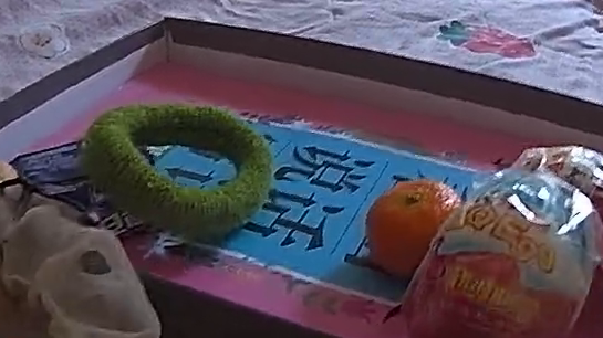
1. Drag the green scrunchie horizontally toward the nearest side edge of the frame. Which of its sides is at the back, left or right? Format: JSON
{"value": "right"}
2. If an object sitting exactly at the photo's centre swapped places with the green scrunchie, which way would the green scrunchie move, right or left? Format: JSON
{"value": "right"}
